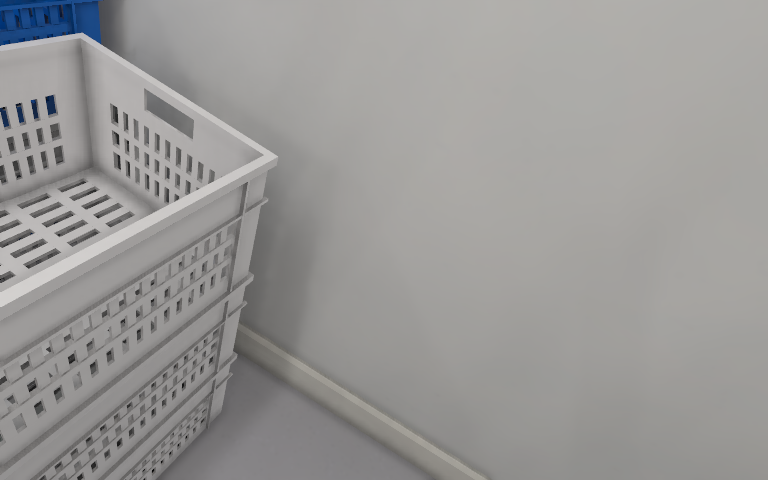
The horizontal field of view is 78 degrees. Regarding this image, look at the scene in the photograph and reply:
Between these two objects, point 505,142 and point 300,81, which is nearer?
point 505,142

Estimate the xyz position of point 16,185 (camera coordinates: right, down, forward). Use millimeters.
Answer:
(-540, -80, 697)

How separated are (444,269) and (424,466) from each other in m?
0.555

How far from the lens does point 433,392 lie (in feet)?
3.122

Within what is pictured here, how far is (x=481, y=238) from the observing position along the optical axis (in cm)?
71.8

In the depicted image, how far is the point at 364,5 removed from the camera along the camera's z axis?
0.609 m

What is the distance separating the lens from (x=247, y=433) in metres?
1.027

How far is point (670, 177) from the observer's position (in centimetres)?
56.5

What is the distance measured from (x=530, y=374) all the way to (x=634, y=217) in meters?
0.344

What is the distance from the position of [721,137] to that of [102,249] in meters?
0.643

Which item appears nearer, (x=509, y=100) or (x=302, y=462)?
(x=509, y=100)

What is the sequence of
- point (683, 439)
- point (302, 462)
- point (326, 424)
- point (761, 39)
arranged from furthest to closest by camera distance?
point (326, 424), point (302, 462), point (683, 439), point (761, 39)

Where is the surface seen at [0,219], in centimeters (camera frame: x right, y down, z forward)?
(-54.3, -2.9, 67.1)

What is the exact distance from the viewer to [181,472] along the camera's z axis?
0.934 metres

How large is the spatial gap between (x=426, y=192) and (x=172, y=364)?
447 mm

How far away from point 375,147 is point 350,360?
1.637 ft

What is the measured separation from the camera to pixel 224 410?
3.433 ft

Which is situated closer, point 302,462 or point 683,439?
point 683,439

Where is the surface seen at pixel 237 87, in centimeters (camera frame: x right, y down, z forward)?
(-23.5, -24.5, 76.0)

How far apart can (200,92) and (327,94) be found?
24.8cm

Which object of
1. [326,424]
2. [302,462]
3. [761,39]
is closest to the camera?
[761,39]

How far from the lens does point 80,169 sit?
780 millimetres

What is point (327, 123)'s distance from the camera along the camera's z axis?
725 mm
